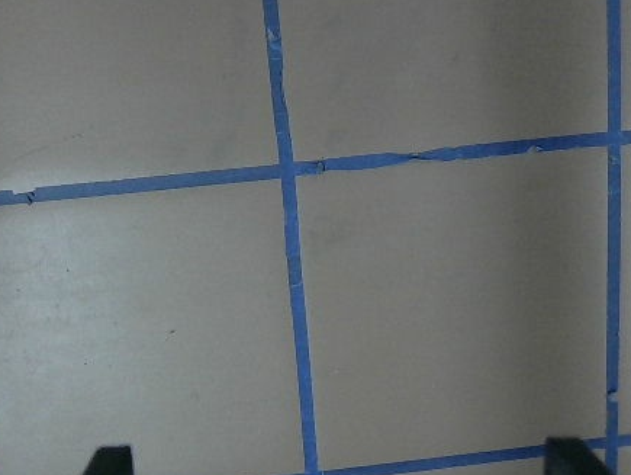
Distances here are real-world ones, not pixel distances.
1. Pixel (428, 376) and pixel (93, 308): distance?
0.255 m
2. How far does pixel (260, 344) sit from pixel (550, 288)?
0.222 m
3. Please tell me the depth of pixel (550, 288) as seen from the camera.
0.517 m
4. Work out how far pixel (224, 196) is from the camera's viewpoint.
0.475 m
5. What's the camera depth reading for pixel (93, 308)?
0.483 m
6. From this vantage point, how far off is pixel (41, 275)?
0.474 m
